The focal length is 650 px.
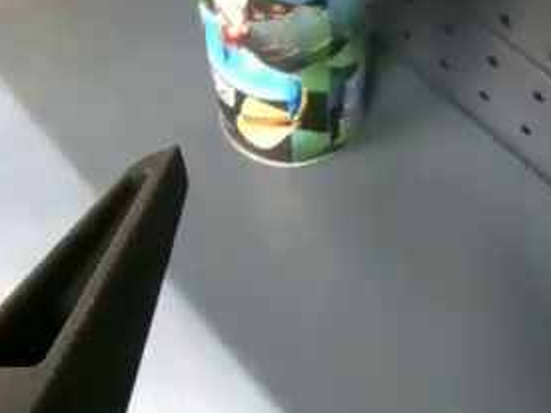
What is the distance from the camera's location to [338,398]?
10.74 inches

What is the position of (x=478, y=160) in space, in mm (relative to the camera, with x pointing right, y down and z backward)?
(99, -23, -313)

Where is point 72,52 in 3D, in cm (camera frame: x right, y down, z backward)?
(-10.4, -8.1, -36.6)

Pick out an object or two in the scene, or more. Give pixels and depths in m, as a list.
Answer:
- can (282, 2): 0.216 m

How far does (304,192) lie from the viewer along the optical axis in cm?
31.8

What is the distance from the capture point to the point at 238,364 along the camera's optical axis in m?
0.283

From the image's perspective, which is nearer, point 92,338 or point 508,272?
point 92,338

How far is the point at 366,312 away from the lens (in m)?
0.290

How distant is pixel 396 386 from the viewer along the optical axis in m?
0.273

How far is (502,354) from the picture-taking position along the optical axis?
277 millimetres

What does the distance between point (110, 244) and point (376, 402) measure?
19.8cm

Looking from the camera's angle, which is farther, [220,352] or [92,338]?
[220,352]

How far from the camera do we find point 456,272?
0.968ft

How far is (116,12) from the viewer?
37.5cm

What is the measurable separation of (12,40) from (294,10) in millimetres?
209

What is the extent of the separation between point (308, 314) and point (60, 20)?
0.694ft

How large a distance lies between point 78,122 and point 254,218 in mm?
103
